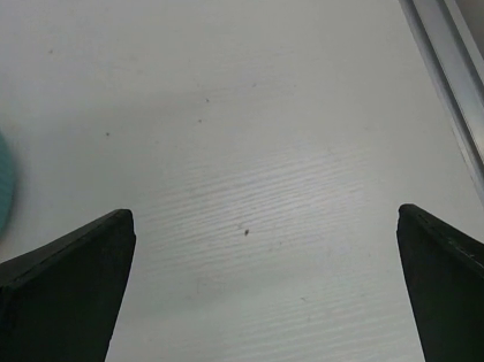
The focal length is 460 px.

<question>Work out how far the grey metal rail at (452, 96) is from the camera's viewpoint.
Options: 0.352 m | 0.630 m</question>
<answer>0.352 m</answer>
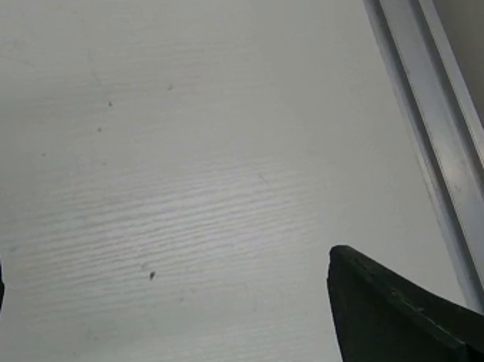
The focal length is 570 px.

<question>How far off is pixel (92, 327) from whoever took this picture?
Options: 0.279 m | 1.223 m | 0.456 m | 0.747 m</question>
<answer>0.279 m</answer>
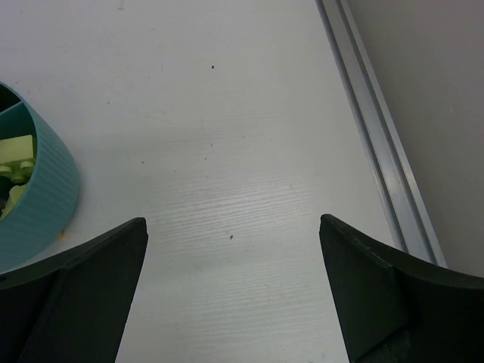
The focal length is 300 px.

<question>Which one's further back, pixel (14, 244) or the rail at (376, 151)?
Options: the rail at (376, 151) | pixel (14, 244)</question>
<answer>the rail at (376, 151)</answer>
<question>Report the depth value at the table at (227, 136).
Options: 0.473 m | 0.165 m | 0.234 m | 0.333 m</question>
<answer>0.333 m</answer>
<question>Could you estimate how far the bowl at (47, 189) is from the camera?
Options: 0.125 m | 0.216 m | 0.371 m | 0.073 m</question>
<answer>0.216 m</answer>
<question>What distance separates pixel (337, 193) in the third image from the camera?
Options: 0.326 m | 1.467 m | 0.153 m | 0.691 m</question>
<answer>0.326 m</answer>
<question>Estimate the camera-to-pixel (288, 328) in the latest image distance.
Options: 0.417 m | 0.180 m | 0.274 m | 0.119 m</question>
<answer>0.274 m</answer>
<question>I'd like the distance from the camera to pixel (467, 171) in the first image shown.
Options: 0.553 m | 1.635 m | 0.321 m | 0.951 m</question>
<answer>0.321 m</answer>
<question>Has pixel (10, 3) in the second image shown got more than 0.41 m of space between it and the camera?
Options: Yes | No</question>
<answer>No</answer>
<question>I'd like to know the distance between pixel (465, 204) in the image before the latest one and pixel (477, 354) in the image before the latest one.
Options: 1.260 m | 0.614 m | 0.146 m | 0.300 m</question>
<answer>0.300 m</answer>
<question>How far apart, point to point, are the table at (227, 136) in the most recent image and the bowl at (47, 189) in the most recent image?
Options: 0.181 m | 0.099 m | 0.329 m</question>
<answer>0.181 m</answer>
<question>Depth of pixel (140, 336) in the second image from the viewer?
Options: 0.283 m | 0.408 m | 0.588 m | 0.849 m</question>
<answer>0.283 m</answer>
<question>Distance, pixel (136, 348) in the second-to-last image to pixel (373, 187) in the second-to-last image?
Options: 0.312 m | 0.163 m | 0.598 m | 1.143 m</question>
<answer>0.163 m</answer>
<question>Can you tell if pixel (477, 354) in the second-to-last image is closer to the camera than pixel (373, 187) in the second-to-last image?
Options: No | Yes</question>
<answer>Yes</answer>
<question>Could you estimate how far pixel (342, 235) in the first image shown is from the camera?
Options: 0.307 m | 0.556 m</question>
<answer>0.307 m</answer>
